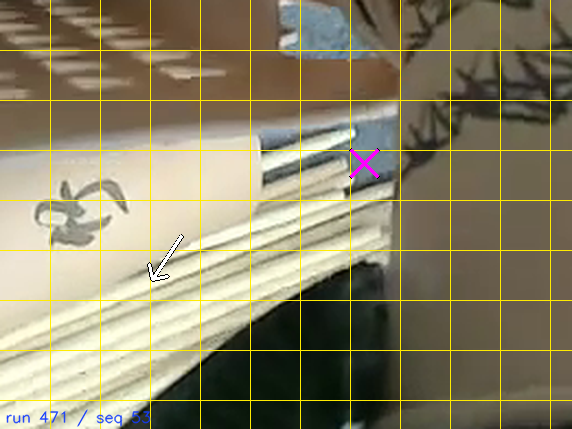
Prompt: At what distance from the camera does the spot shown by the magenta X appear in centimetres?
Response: 38.1

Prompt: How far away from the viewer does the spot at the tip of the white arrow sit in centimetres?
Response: 35.0

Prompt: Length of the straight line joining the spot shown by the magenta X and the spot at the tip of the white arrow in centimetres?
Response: 8.9

